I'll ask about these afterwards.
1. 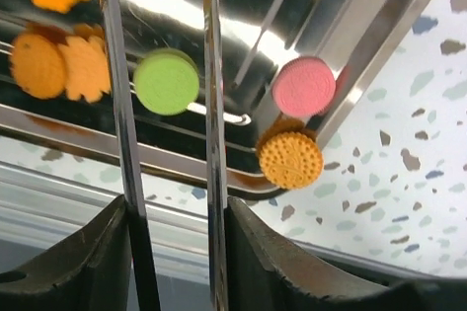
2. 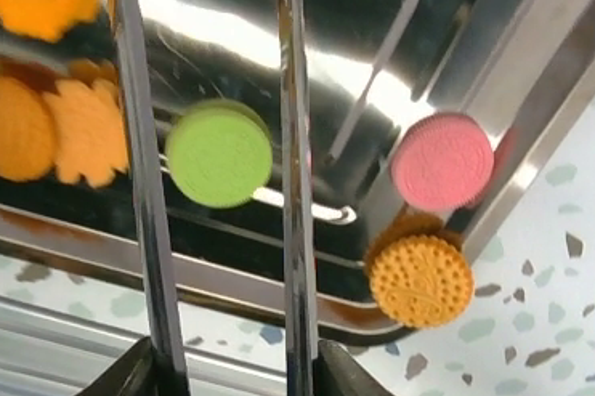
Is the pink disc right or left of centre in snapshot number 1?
right
